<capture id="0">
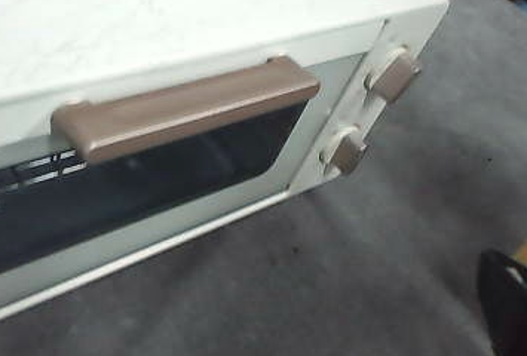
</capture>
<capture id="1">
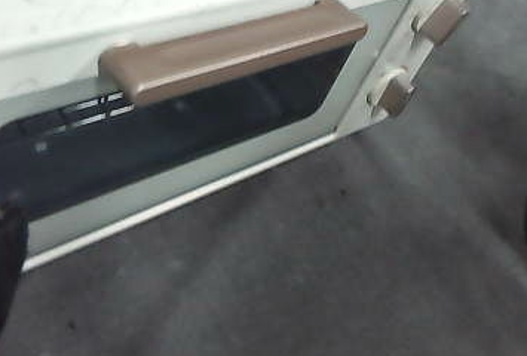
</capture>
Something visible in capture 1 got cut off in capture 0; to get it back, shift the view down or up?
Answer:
down
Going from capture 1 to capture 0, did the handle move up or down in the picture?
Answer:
down
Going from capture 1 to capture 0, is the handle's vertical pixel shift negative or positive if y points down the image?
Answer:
positive
